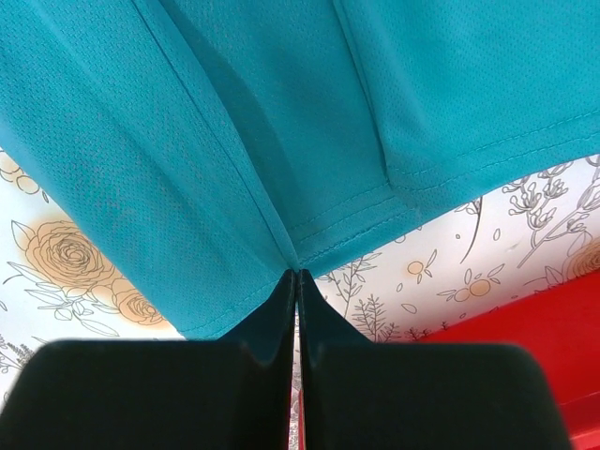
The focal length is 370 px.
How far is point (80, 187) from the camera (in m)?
0.131
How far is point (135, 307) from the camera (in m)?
0.188
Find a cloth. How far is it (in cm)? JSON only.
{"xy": [223, 141], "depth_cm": 12.7}
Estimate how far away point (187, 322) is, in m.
0.166
